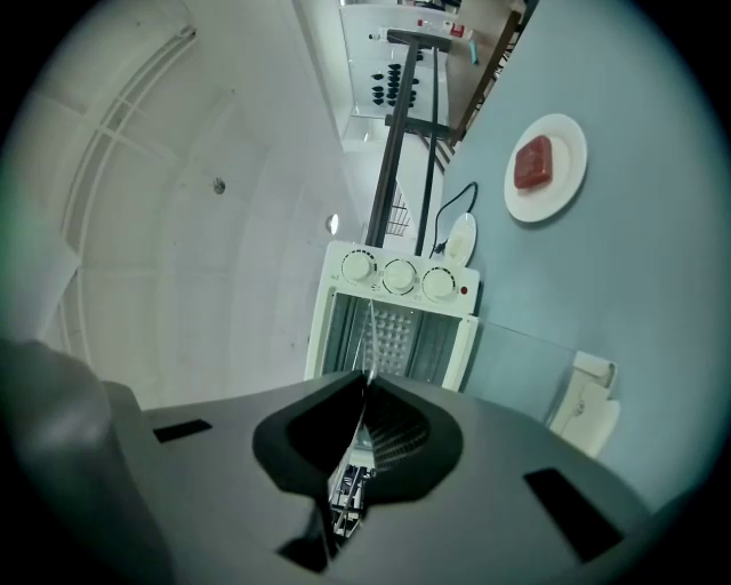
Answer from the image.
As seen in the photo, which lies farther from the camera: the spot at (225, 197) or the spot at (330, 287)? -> spot at (225, 197)
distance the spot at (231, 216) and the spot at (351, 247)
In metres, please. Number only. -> 3.28
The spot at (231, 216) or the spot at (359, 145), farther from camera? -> spot at (359, 145)
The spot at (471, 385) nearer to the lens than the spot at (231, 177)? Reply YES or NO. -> YES
